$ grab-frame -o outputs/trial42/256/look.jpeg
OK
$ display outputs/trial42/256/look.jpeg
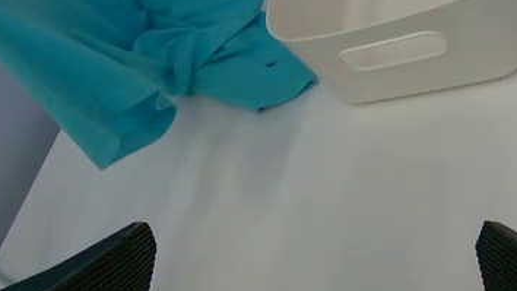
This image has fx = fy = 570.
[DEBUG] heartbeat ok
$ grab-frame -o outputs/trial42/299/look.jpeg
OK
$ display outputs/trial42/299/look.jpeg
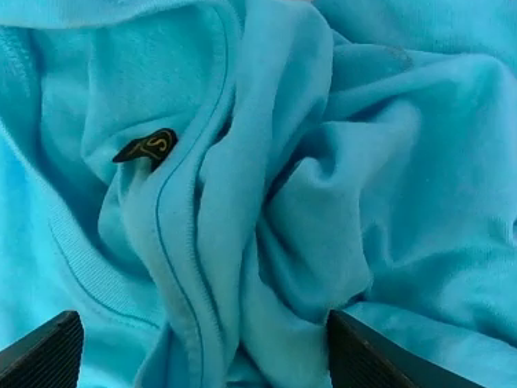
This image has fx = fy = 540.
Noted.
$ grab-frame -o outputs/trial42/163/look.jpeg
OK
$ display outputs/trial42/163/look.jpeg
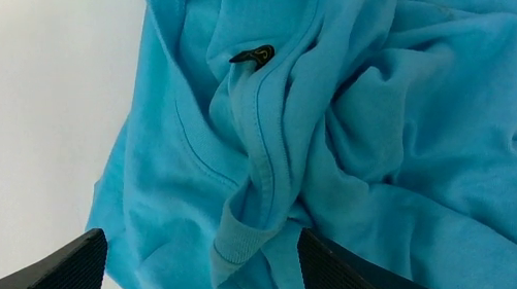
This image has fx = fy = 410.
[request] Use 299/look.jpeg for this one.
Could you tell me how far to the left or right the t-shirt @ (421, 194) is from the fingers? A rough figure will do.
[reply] Right: 7 cm.
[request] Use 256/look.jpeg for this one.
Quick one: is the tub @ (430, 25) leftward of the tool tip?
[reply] No.
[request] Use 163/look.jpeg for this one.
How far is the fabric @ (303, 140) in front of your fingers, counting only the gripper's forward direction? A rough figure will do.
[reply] 3 cm.
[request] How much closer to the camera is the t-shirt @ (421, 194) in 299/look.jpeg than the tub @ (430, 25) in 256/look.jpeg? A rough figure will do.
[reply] 24 cm.
